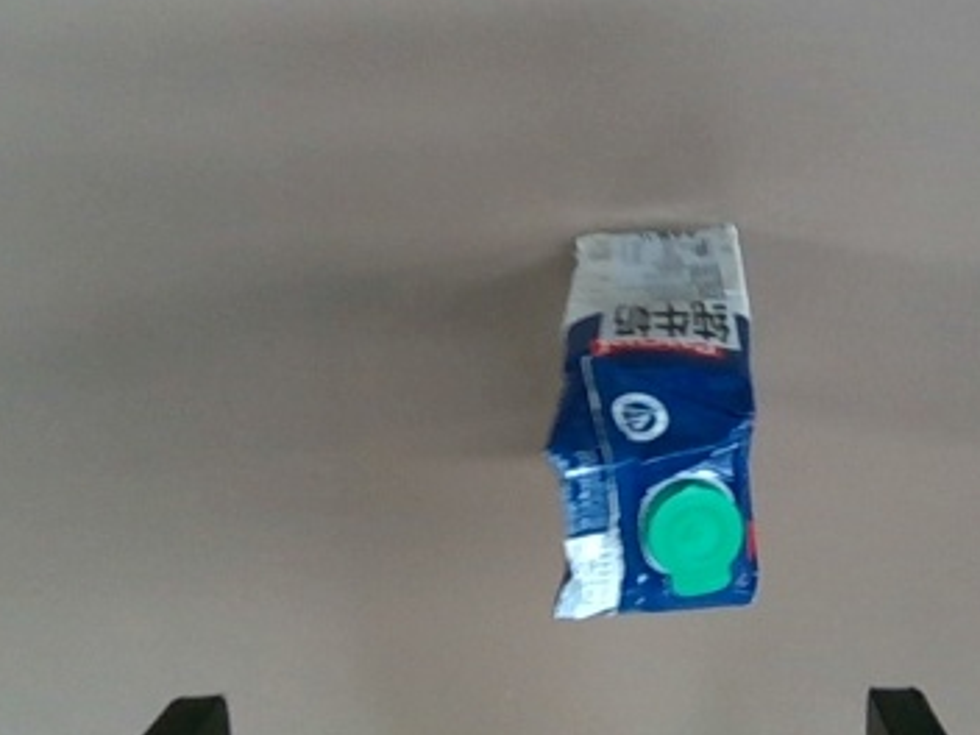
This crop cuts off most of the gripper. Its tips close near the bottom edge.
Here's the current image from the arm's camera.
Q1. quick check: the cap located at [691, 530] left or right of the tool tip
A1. Right

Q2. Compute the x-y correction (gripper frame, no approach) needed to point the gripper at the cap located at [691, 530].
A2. Right 3.4 centimetres / down 2.7 centimetres

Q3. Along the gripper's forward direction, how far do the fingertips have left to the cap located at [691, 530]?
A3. Approx. 17.1 centimetres

